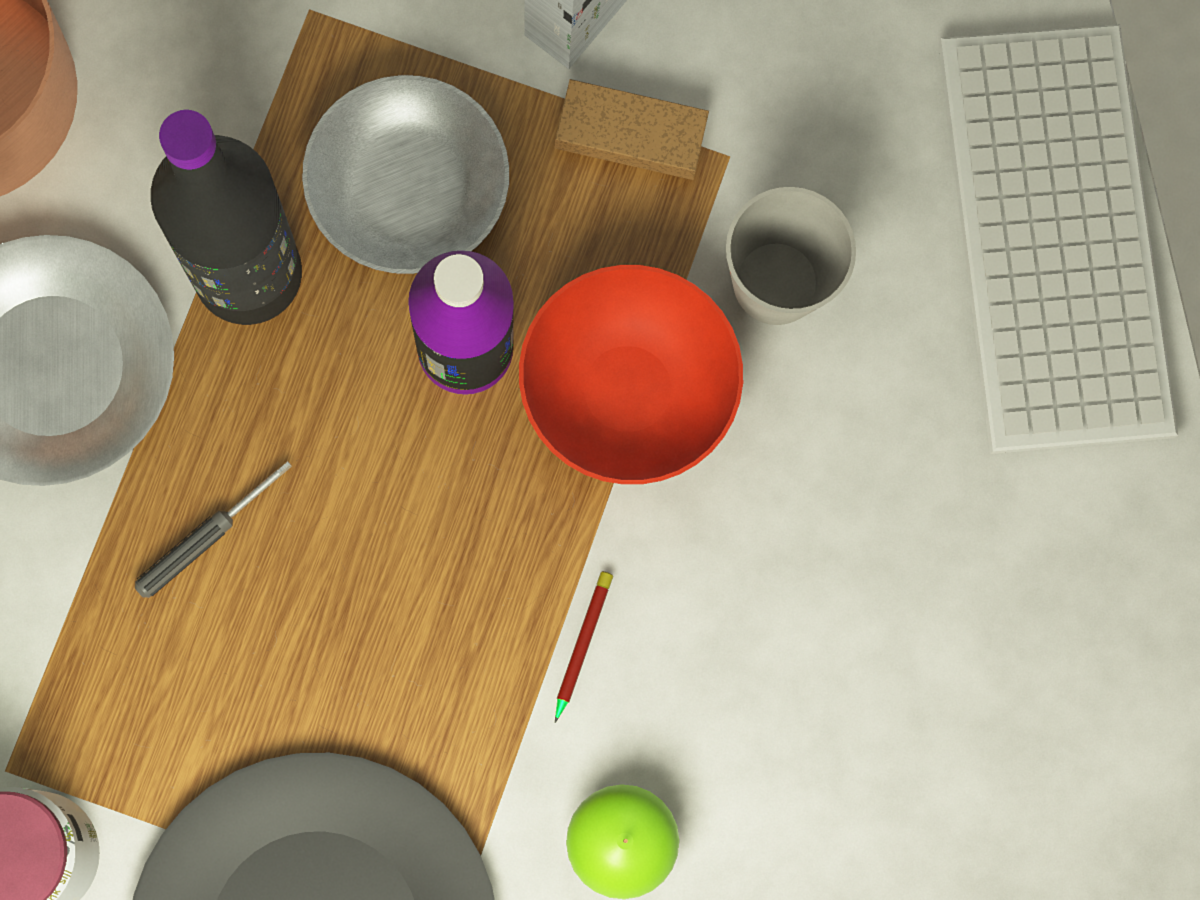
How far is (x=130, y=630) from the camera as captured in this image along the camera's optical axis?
1.533m

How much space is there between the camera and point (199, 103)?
160.2 centimetres

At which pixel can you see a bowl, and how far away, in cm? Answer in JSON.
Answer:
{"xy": [631, 374], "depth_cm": 157.3}

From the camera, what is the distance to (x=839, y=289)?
1.505m

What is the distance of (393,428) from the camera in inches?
61.60

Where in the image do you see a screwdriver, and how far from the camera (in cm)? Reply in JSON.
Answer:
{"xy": [197, 542], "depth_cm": 153.0}

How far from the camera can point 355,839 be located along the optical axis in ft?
4.953

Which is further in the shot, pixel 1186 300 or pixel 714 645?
pixel 1186 300

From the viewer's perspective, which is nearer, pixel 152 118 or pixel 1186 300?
pixel 152 118

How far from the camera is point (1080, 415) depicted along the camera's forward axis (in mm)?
1567

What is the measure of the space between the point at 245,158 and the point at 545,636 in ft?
1.275

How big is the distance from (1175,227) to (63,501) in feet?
4.351

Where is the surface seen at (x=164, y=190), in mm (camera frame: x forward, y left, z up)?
(1368, 262, 156)

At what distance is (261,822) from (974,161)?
67.0 centimetres

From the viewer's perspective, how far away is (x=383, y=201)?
1589 millimetres

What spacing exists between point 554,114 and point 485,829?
19.77 inches

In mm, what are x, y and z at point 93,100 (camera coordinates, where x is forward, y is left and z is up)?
(1600, 357, 246)

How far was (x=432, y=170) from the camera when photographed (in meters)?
1.595
